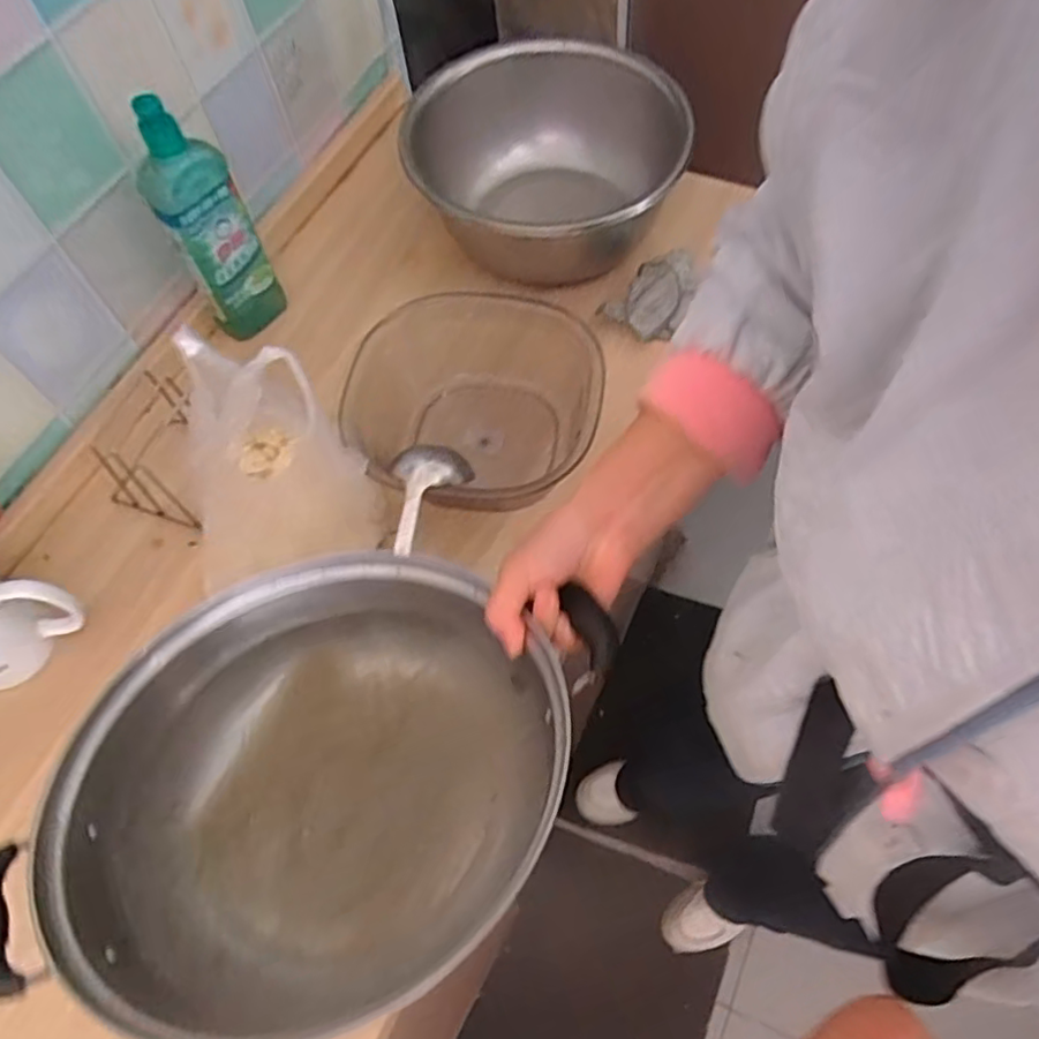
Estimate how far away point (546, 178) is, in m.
0.681
